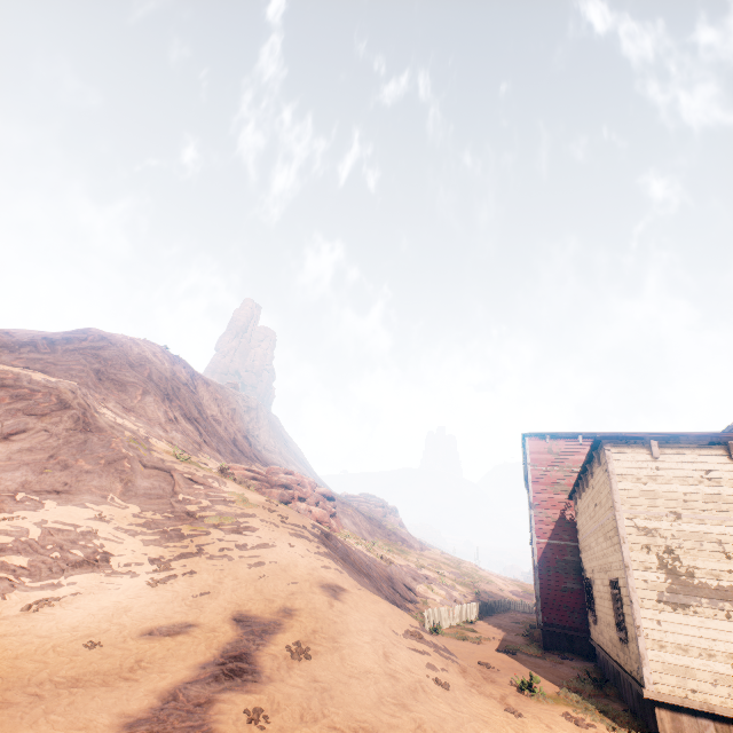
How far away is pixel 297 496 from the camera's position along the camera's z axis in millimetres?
31672

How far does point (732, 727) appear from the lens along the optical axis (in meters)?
8.04

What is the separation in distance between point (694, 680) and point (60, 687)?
521 inches

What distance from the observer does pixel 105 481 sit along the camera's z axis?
17.7 m

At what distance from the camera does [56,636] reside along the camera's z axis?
27.3 ft

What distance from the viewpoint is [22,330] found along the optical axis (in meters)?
39.8

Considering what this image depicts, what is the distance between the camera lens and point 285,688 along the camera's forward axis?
723cm

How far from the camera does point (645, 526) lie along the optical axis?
1009cm

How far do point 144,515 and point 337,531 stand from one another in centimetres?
2083

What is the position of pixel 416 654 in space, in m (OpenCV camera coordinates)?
(1.42, 8.20, 10.44)

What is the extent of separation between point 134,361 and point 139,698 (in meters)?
39.1

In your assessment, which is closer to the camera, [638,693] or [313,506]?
[638,693]

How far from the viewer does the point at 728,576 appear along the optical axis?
9062 mm

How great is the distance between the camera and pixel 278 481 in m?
31.4

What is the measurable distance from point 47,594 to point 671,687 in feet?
53.4

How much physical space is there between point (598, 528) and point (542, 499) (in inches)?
333

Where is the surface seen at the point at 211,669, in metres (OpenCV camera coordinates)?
(-3.18, 6.20, 7.50)

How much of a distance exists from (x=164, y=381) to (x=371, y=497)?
5347 cm

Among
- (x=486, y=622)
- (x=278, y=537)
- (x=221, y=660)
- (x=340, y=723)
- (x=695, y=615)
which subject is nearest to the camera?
(x=340, y=723)

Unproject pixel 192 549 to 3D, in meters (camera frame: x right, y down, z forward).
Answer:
(-6.75, 7.10, 14.25)

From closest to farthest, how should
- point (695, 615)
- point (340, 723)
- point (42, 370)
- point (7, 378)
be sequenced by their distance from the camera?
point (340, 723) → point (695, 615) → point (7, 378) → point (42, 370)

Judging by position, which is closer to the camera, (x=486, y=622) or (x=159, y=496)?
(x=159, y=496)
